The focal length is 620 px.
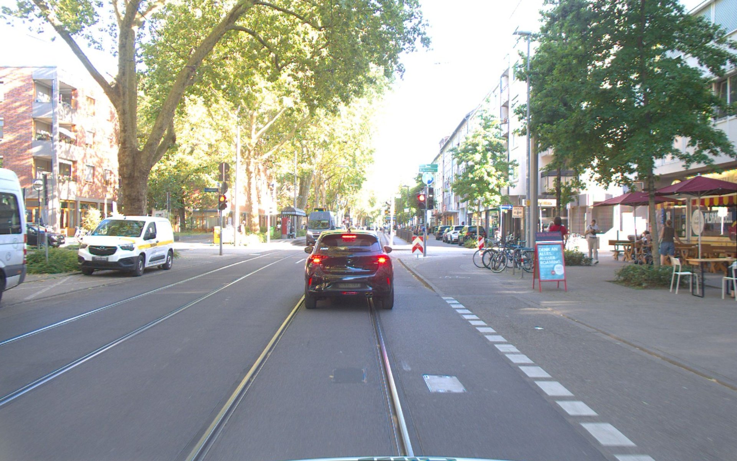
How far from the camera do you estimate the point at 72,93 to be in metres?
54.5

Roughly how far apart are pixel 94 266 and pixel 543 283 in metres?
13.1

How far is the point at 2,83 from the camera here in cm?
5124

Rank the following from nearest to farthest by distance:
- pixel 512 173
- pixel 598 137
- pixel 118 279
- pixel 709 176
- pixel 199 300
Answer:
pixel 199 300 < pixel 598 137 < pixel 118 279 < pixel 709 176 < pixel 512 173

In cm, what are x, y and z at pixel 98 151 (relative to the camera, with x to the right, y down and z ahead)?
(-2604, -680, 5846)

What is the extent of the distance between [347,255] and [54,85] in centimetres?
4867

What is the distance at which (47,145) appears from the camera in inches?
2009

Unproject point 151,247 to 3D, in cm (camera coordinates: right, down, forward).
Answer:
(-723, 62, 2005)

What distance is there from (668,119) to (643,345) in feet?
28.7

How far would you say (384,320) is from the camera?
10.4 m

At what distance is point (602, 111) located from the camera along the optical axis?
1580cm

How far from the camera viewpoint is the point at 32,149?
168 feet

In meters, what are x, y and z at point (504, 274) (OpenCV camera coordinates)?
(4.00, 1.41, 19.08)

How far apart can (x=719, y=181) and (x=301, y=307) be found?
50.0ft

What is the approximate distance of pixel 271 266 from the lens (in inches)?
941

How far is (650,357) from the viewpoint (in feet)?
25.1

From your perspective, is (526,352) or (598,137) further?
(598,137)

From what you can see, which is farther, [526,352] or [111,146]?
[111,146]

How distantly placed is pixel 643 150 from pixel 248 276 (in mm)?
12075

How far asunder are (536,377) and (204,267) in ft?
60.4

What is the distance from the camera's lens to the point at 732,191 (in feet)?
70.5

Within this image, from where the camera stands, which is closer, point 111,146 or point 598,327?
point 598,327

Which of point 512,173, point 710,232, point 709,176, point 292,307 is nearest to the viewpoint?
point 292,307
